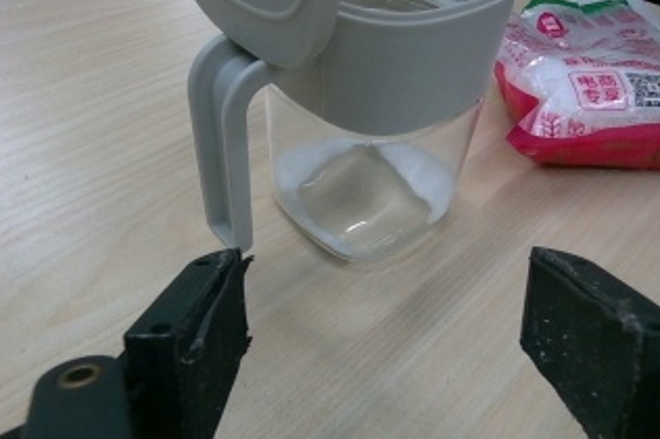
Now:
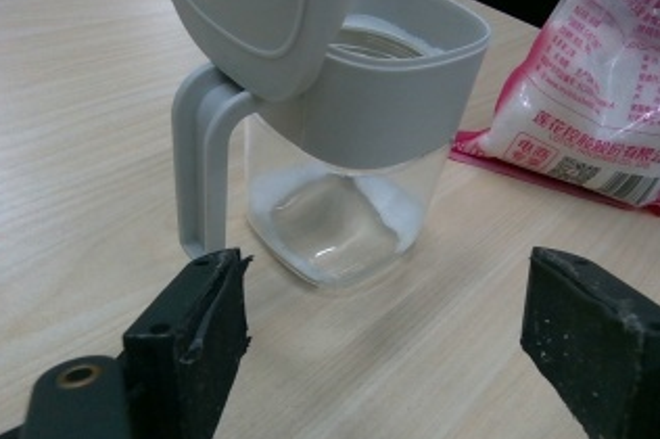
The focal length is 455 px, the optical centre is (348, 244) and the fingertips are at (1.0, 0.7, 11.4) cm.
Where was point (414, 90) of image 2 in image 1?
[434, 46]
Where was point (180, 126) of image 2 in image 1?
[198, 104]
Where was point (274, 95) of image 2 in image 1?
[288, 61]
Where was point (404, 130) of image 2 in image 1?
[427, 90]
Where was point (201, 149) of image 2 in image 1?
[219, 126]
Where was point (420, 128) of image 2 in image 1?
[444, 87]
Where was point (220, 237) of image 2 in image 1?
[246, 218]
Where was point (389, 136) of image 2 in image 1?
[412, 98]
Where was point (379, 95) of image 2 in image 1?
[397, 53]
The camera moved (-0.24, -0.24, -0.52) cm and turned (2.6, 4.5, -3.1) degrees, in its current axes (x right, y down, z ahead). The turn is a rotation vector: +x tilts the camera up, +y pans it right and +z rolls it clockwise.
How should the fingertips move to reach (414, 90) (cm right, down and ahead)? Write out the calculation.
In image 1: (434, 46)
Lens distortion: small
Corrected for the turn = (434, 46) rotated by (-2.6, -4.5, 3.1) degrees = (406, 76)
Shift in y = 76 - 90 = -14 px
Pixels from centre = 76 - 244 = -168 px
Depth = (focal length * move down - pixels from centre * move ahead) / shift = (455 * (-0.24) - (-168) * (-0.52)) / (-14) = (-109.2 - 87.36) / (-14) = -196.56 / (-14) = 14.0 cm
Right of the camera = (x - centre x) * depth / focal length = (414 - 348) * 14.0 / 455 = 2.0 cm
Down from the camera = (y - centre y) * depth / focal length = (90 - 244) * 14.0 / 455 = -4.7 cm
From the fingertips = (right, down, depth) - fingertips = (2.0, -4.7, 14.0) - (1.0, 0.7, 11.4) = (1.0, -5.4, 2.6) cm
Between the fingers? no
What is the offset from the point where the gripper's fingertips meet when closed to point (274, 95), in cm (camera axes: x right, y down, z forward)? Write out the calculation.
In image 1: (288, 61)
Lens distortion: small
Corrected for the turn = (288, 61) rotated by (-2.6, -4.5, 3.1) degrees = (262, 79)
Shift in y = 79 - 95 = -16 px
Pixels from centre = 79 - 244 = -165 px
Depth = (focal length * move down - pixels from centre * move ahead) / shift = (455 * (-0.24) - (-165) * (-0.52)) / (-16) = (-109.2 - 85.8) / (-16) = -195 / (-16) = 12.2 cm
Right of the camera = (x - centre x) * depth / focal length = (274 - 348) * 12.2 / 455 = -2.0 cm
Down from the camera = (y - centre y) * depth / focal length = (95 - 244) * 12.2 / 455 = -4.0 cm
From the fingertips = (right, down, depth) - fingertips = (-2.0, -4.0, 12.2) - (1.0, 0.7, 11.4) = (-3.0, -4.7, 0.8) cm
Between the fingers? no
